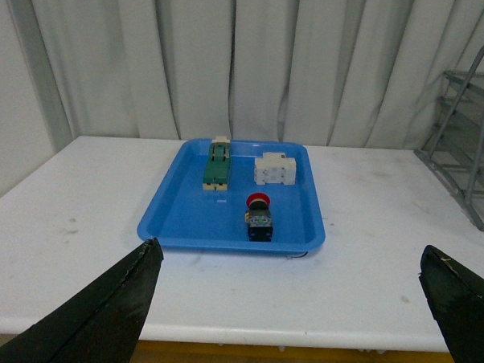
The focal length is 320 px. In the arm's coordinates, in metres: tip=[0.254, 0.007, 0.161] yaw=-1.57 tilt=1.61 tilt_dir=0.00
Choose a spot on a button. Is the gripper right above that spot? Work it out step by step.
Button: pixel (258, 215)
Going straight down, the gripper lands: below the image
Gap right in the image ≈ 0.002 m
Gap up in the image ≈ 0.310 m
Image right, in the arm's axes = (cos(yaw), sin(yaw)) = (cos(-1.57), sin(-1.57)) = (0.001, -1.000)
Image up, in the arm's axes = (-sin(yaw), cos(yaw)) = (1.000, 0.001)
Move = gap right × image right + gap up × image up = 0.002 × (0.001, -1.000) + 0.310 × (1.000, 0.001) = (0.310, -0.002) m
Goal = tip + move = (0.254, 0.007) + (0.310, -0.002) = (0.564, 0.005) m
Length of the move = √(0.310² + (-0.002)²) = 0.310 m
Lined up (within 0.02 m)? 0.310 ≥ 0.02, so no
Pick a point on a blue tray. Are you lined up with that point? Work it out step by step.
Blue tray: pixel (177, 214)
Going straight down, the gripper lands: below the image
Gap right in the image ≈ -0.128 m
Gap up in the image ≈ 0.353 m
Image right, in the arm's axes = (cos(yaw), sin(yaw)) = (cos(-1.57), sin(-1.57)) = (0.001, -1.000)
Image up, in the arm's axes = (-sin(yaw), cos(yaw)) = (1.000, 0.001)
Move = gap right × image right + gap up × image up = -0.128 × (0.001, -1.000) + 0.353 × (1.000, 0.001) = (0.353, 0.128) m
Goal = tip + move = (0.254, 0.007) + (0.353, 0.128) = (0.607, 0.135) m
Length of the move = √(0.353² + 0.128²) = 0.375 m
Lined up (within 0.02 m)? 0.375 ≥ 0.02, so no
